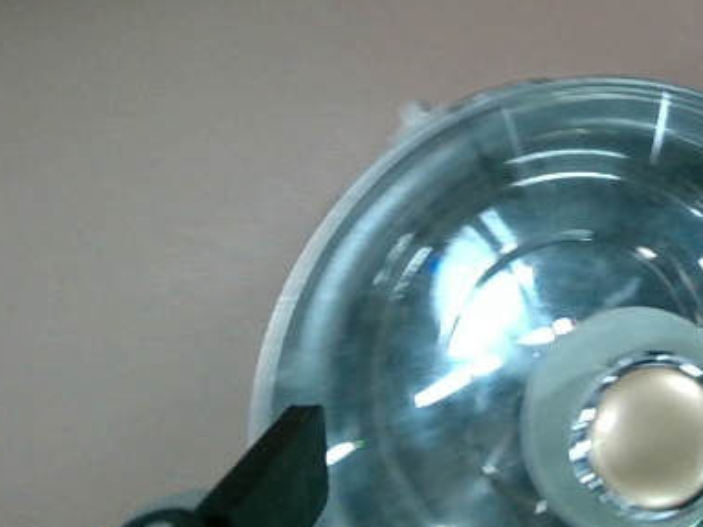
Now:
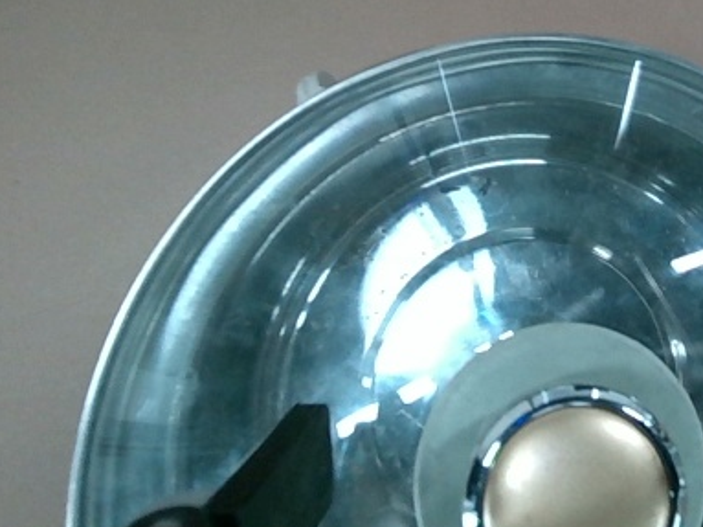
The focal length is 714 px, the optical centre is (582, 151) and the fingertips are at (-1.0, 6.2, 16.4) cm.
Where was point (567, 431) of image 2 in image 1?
[647, 384]
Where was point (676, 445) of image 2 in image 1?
out of view
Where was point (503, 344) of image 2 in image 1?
[586, 323]
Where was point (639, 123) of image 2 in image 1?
[674, 143]
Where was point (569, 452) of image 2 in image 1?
[650, 399]
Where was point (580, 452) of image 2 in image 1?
[658, 399]
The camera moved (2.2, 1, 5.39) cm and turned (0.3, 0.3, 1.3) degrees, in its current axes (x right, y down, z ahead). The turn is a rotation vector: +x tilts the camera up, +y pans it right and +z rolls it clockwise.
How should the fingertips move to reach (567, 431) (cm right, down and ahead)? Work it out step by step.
In image 1: (647, 384)
Lens distortion: small
Corrected for the turn = (647, 384) rotated by (-0.3, -0.3, -1.3) degrees = (649, 387)
Disparity in x = 649 - 567 = 82 px
Pixels from centre = 649 - 582 = 67 px
Depth = (focal length * move right - pixels from centre * move ahead) / disparity = (714 * 2.2 - 67 * 5.39) / 82 = (1570.8 - 361.13) / 82 = 1209.67 / 82 = 14.8 cm
Right of the camera = (x - centre x) * depth / focal length = (567 - 582) * 14.8 / 714 = -0.3 cm
Down from the camera = (y - centre y) * depth / focal length = (431 - 151) * 14.8 / 714 = 5.8 cm
From the fingertips = (right, down, depth) - fingertips = (-0.3, 5.8, 14.8) - (-1.0, 6.2, 16.4) = (0.7, -0.4, -1.6) cm
Between the fingers? yes
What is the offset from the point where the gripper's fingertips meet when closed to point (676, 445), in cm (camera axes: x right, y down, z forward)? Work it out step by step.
In image 1: out of view, so can't triangulate
Depth by eye ≈ 16.5 cm
Right of the camera = (x - centre x) * depth / focal length = (676 - 582) * 16.5 / 714 = 2.2 cm
Down from the camera = (y - centre y) * depth / focal length = (445 - 151) * 16.5 / 714 = 6.8 cm
From the fingertips = (right, down, depth) - fingertips = (2.2, 6.8, 16.5) - (-1.0, 6.2, 16.4) = (3.2, 0.6, 0.1) cm
Between the fingers? maybe
